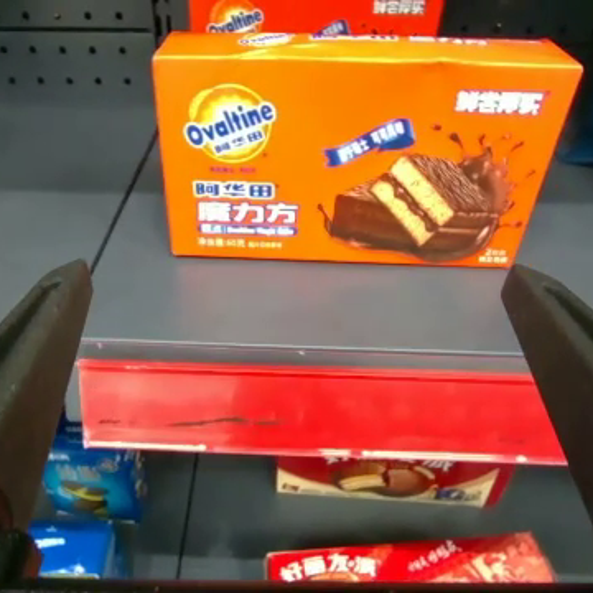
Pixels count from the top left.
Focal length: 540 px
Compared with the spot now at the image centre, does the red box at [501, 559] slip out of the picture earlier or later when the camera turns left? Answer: Earlier
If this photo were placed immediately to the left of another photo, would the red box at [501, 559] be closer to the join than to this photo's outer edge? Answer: Yes
